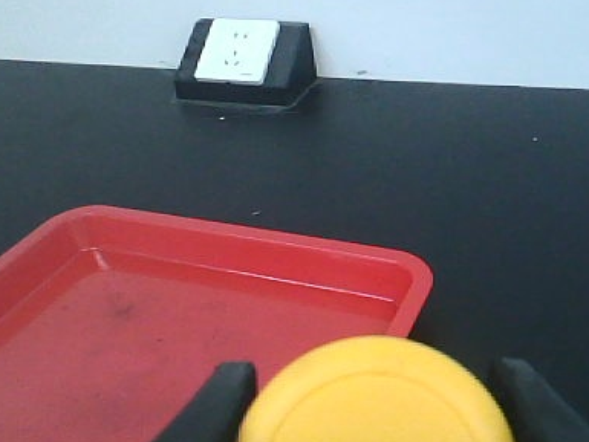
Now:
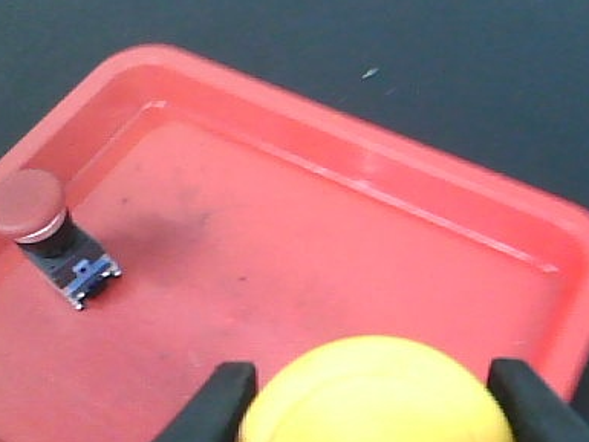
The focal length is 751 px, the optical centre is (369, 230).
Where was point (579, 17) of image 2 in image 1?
[404, 167]
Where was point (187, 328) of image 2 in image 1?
[116, 374]
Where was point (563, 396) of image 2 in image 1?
hidden
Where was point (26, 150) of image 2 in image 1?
out of view
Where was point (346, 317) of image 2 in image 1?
[242, 351]
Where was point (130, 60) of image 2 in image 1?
[70, 215]
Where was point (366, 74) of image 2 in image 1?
[252, 213]
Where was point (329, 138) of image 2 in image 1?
[223, 240]
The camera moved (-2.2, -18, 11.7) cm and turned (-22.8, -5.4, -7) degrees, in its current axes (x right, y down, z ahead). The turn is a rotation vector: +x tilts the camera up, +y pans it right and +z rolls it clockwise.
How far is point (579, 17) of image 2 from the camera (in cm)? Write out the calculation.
In image 1: (404, 167)
Lens distortion: small
Corrected for the turn = (404, 167) rotated by (22.8, 5.4, 7) degrees = (514, -154)
Shift in y = -154 - 17 = -171 px
Pixels from centre = -154 - 230 = -384 px
Depth = (focal length * move down - pixels from centre * move ahead) / shift = (751 * (-18) - (-384) * 11.7) / (-171) = (-13518 - (-4492.8)) / (-171) = -9025.2 / (-171) = 52.8 cm
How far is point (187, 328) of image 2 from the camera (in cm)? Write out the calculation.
In image 1: (116, 374)
Lens distortion: small
Corrected for the turn = (116, 374) rotated by (22.8, 5.4, 7) degrees = (194, 44)
Shift in y = 44 - 328 = -284 px
Pixels from centre = 44 - 230 = -186 px
Depth = (focal length * move down - pixels from centre * move ahead) / shift = (751 * (-18) - (-186) * 11.7) / (-284) = (-13518 - (-2176.2)) / (-284) = -11341.8 / (-284) = 39.9 cm
